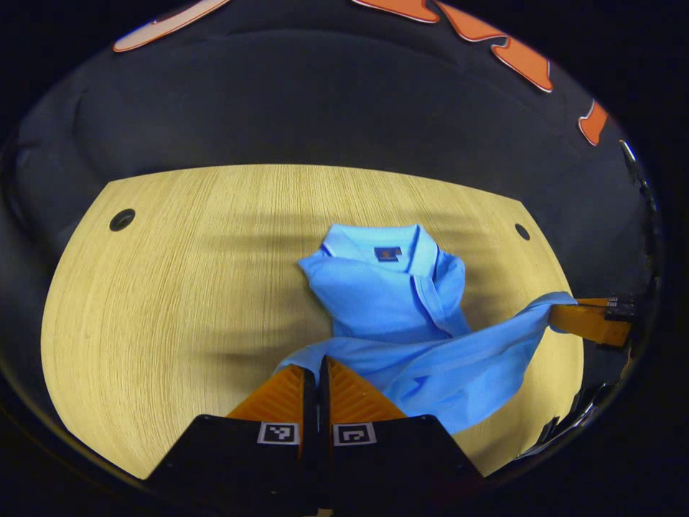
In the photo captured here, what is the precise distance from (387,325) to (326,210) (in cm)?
23.3

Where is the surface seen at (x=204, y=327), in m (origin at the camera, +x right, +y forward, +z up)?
(-0.171, 0.232, -0.098)

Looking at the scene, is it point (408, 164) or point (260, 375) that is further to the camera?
point (408, 164)

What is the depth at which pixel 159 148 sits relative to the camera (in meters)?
0.29

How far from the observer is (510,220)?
1.649ft

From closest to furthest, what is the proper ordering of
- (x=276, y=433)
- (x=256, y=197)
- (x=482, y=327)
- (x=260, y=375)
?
1. (x=276, y=433)
2. (x=260, y=375)
3. (x=482, y=327)
4. (x=256, y=197)

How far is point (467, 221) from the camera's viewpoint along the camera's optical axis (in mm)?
443

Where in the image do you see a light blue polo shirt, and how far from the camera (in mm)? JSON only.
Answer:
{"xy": [389, 294], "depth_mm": 296}

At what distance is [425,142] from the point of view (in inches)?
15.18

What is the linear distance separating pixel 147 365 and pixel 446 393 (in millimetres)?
353

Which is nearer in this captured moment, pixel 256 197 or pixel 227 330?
pixel 227 330

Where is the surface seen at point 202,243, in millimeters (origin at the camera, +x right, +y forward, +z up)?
(-215, 300, 27)

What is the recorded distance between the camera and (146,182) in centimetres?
34.1

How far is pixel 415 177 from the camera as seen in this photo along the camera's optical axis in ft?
1.62

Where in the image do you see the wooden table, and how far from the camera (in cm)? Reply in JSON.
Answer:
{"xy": [159, 301], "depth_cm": 23.3}

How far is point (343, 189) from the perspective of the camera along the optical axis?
42.2 centimetres

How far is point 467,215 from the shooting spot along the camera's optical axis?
0.46 m

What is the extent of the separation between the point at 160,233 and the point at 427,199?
519mm

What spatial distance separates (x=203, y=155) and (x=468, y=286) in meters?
0.55
